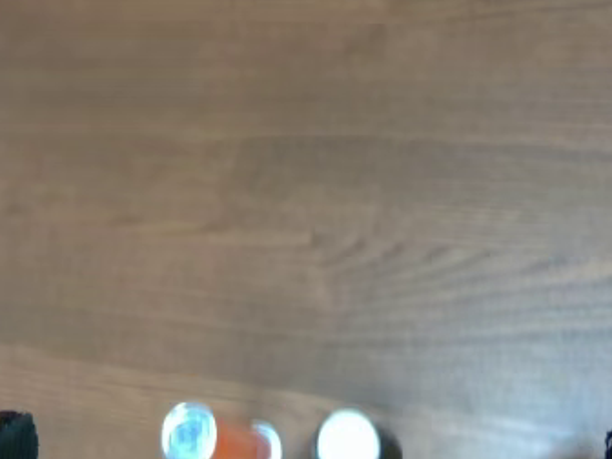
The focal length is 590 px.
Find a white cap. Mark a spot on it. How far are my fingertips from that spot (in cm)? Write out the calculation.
Where the fingertips would meet: pixel (310, 445), depth ≈ 9.5 cm
White cap: pixel (348, 436), depth ≈ 29.0 cm
Forward = object depth − fingertip depth = 29.0 − 9.5 = 19.5 cm
Right of the fingertips ≈ 1.7 cm
Down from the fingertips ≈ 6.4 cm
Total distance = √(forward² + right² + down²) = √(19.5² + 1.7² + 6.4²) = 20.6 cm
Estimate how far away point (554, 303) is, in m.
0.41
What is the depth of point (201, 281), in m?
0.46
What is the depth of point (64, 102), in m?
0.55
